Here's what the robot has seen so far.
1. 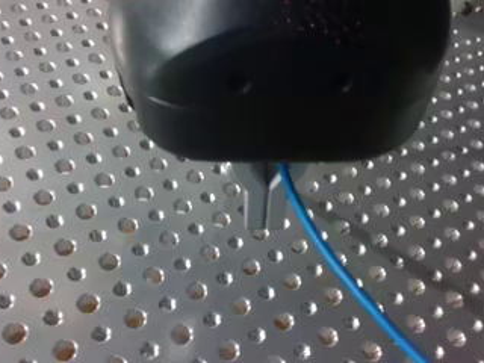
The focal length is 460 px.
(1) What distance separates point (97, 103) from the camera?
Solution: 25.2 cm
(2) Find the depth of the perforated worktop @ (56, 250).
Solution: 19.6 cm
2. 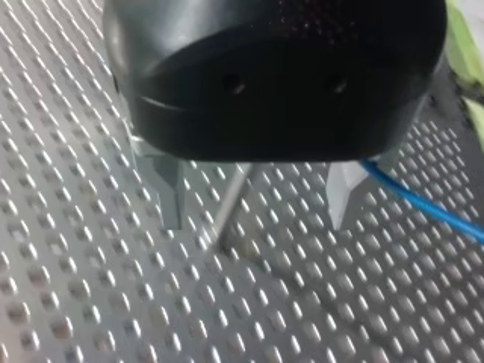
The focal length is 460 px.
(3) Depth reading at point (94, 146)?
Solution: 28.5 cm
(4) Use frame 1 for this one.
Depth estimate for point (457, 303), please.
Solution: 22.5 cm
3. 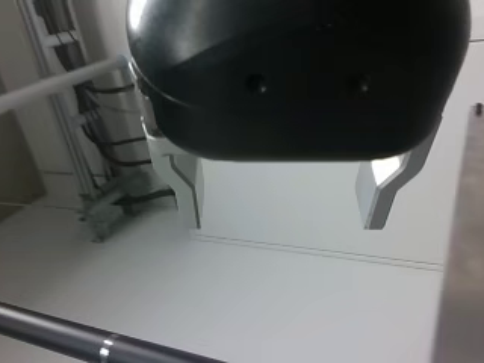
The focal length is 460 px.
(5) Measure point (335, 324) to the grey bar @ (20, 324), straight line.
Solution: 100.5 cm
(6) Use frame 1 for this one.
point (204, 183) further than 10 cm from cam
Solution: yes
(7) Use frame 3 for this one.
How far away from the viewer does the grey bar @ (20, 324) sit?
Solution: 44.5 cm
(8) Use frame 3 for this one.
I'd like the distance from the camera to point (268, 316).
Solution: 135.7 cm
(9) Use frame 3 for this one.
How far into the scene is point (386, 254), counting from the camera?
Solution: 149.8 cm
